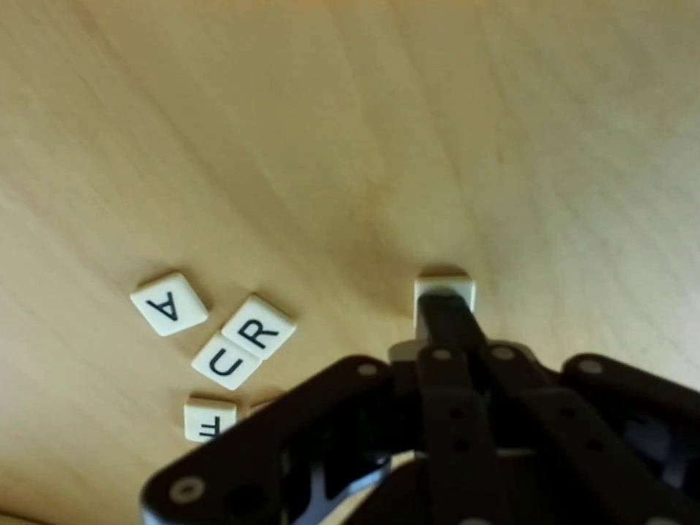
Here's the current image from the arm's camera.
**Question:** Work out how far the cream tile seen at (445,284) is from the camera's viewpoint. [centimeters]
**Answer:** That's 16.9cm.

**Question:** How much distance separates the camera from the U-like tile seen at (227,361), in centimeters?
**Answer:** The U-like tile seen at (227,361) sits about 18.2cm away.

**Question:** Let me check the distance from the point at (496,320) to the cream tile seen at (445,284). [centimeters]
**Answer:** approx 2.4cm

